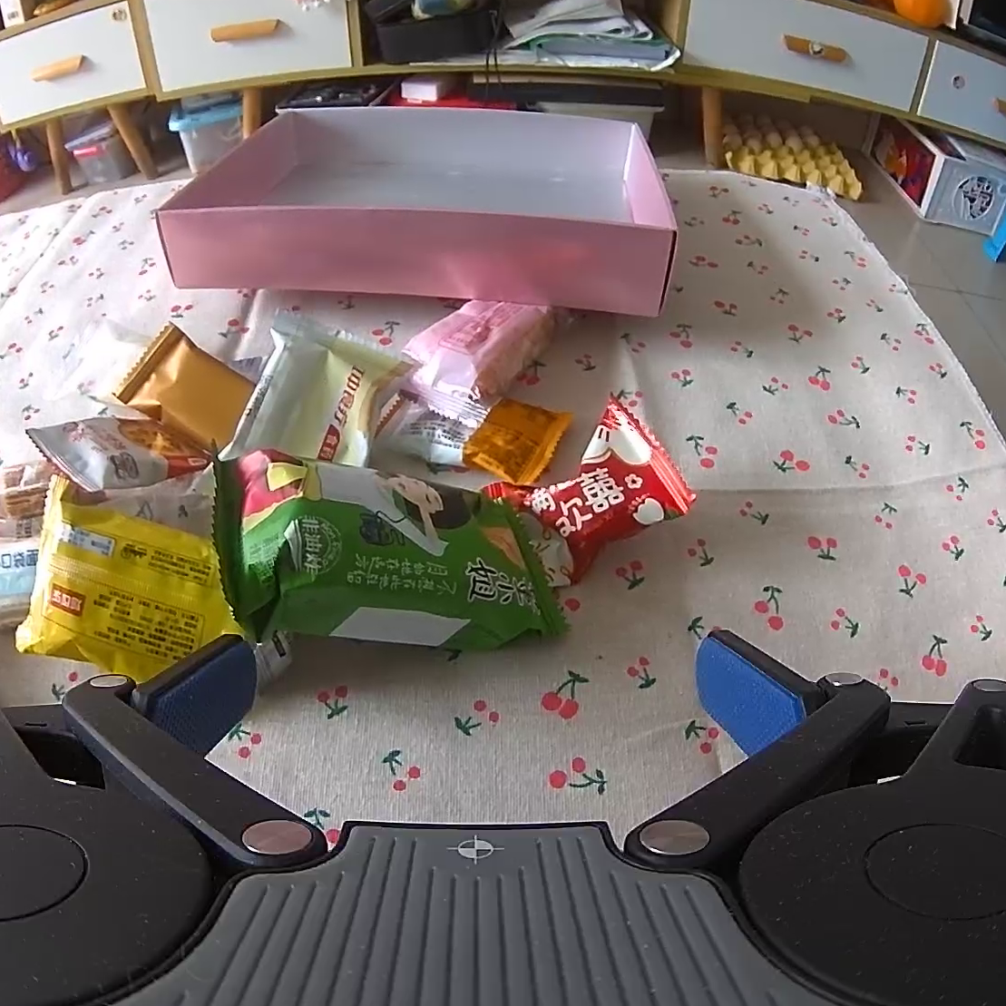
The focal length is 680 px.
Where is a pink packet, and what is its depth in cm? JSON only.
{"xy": [473, 351], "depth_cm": 27.5}
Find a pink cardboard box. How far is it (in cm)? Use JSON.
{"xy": [351, 188], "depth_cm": 42.3}
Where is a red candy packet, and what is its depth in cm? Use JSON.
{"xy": [629, 486], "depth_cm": 23.0}
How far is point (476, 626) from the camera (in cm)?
20.3
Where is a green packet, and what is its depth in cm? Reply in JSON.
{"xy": [346, 552], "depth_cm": 17.2}
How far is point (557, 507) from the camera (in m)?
0.235
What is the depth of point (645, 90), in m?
1.006
